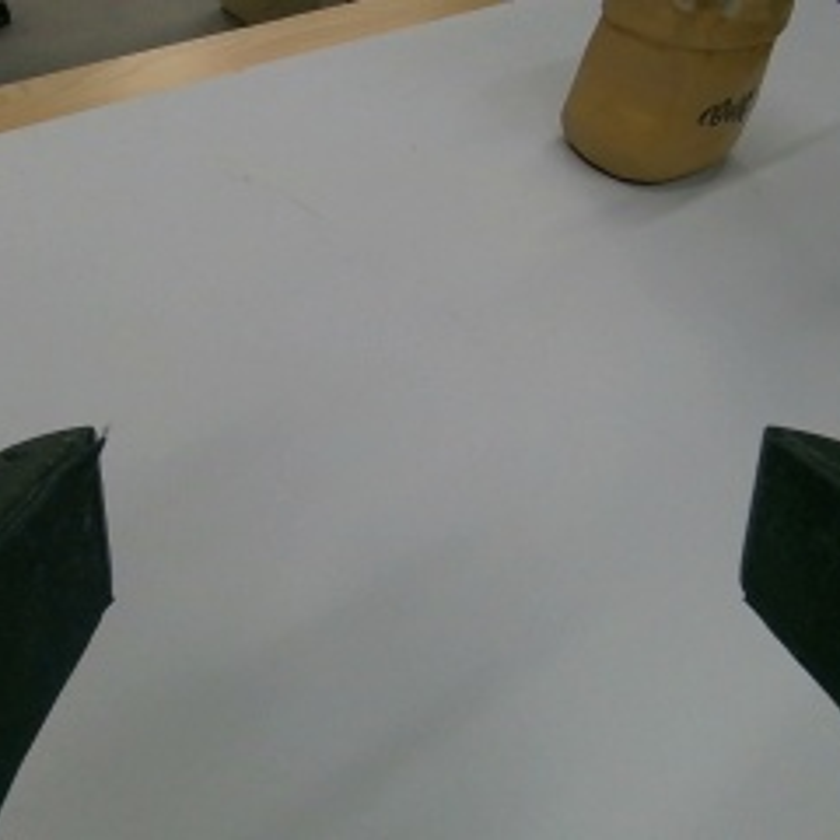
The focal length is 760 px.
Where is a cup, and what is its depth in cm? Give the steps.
Position in the image: (670, 85)
Opposite edges: (590, 44), (749, 107)
Span in the image = √((749 − 590)² + (107 − 44)²) = 171 px
Actual span ≈ 7.3 cm
Depth = focal length × actual span ÷ span in the image = 760 × 7.3 ÷ 171 = 32.4 cm
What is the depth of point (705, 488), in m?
0.23
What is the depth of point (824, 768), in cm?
17.4
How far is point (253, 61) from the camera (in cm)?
46.0
